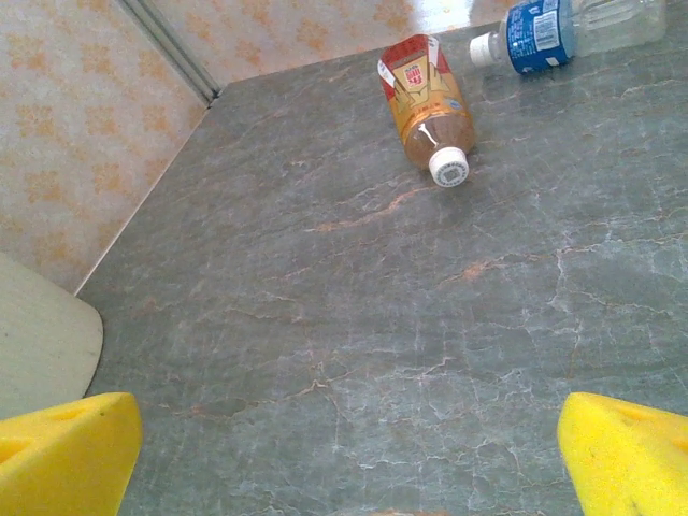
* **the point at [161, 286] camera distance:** 505 millimetres.
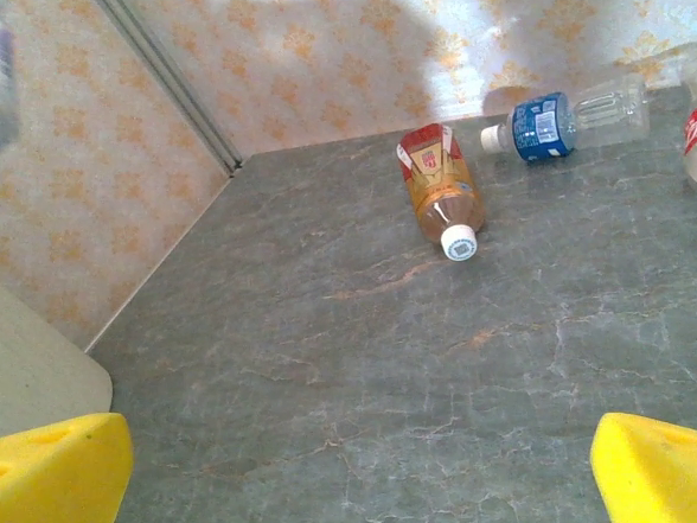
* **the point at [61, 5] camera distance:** 701 millimetres.
